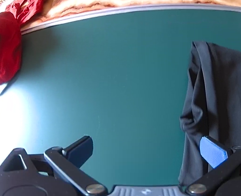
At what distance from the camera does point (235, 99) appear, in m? 0.21
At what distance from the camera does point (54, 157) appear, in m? 0.08
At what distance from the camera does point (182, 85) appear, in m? 0.25
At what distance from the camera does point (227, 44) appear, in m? 0.27
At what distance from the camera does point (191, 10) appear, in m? 0.32
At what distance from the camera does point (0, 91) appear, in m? 0.32
